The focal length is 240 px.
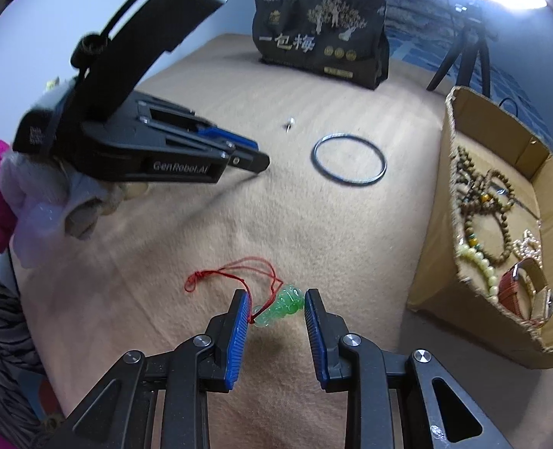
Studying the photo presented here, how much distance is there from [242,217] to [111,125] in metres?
0.116

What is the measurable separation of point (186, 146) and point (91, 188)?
6.2 centimetres

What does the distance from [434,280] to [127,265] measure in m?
0.218

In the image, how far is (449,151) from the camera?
0.411 ft

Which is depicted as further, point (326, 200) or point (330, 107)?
point (330, 107)

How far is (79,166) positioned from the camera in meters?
0.075

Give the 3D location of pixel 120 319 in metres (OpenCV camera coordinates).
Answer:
(-0.122, 0.072, 0.143)

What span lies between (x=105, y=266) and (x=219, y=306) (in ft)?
0.402

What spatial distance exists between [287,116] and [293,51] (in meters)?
0.175

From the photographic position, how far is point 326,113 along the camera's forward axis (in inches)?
9.74

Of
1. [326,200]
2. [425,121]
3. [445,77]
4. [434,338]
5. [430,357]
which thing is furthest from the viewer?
[445,77]

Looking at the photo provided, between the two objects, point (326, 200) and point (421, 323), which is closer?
point (421, 323)

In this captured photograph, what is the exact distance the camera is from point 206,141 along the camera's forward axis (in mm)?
131

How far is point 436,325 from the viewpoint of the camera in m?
0.118

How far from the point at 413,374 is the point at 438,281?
5.4 centimetres

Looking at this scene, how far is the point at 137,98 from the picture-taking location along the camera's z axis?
0.127 metres

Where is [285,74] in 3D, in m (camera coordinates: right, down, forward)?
(0.014, -0.240, 0.322)

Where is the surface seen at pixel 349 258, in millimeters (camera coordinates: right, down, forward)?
(49, 23, 152)

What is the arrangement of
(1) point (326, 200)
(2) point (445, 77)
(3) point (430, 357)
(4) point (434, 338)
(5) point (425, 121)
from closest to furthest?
1. (3) point (430, 357)
2. (4) point (434, 338)
3. (1) point (326, 200)
4. (5) point (425, 121)
5. (2) point (445, 77)

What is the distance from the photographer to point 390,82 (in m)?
0.301

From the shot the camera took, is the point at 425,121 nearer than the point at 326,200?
No

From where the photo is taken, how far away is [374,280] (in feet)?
0.465

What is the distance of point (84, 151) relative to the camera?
7.1 cm
